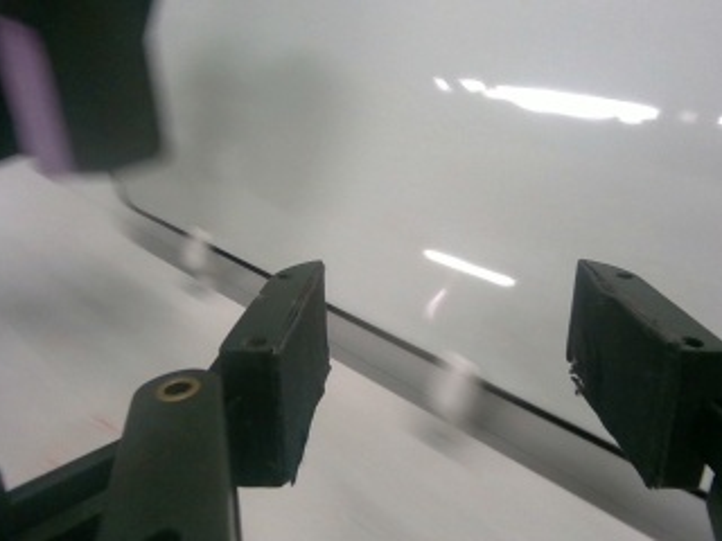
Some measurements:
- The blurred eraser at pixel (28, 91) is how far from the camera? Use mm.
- 159 mm.
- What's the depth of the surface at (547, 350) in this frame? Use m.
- 0.166 m.
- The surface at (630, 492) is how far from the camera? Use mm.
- 166 mm.
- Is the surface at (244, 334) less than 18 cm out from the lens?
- Yes.
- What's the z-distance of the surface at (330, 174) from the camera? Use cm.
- 23.1 cm.
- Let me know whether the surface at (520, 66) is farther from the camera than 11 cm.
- Yes.
